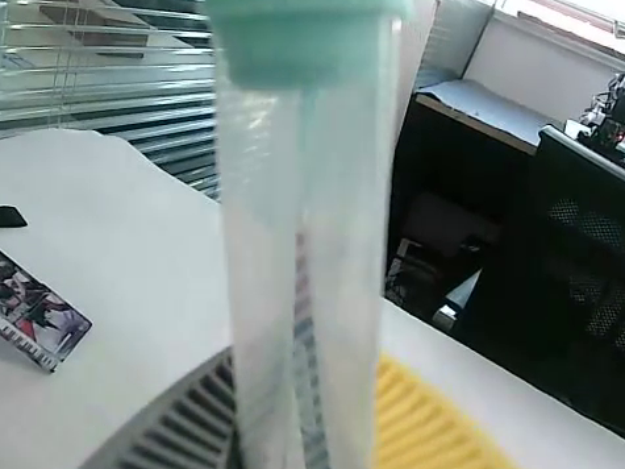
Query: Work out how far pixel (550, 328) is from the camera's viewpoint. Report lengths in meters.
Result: 0.665 meters
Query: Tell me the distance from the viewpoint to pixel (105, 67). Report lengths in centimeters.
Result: 71.6 centimeters
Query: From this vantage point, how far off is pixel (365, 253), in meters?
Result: 0.116 meters
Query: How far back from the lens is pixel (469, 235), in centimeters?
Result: 167.6 centimeters
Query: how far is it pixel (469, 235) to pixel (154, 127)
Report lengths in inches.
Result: 42.6 inches
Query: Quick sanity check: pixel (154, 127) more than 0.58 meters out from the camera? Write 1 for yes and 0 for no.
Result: 1
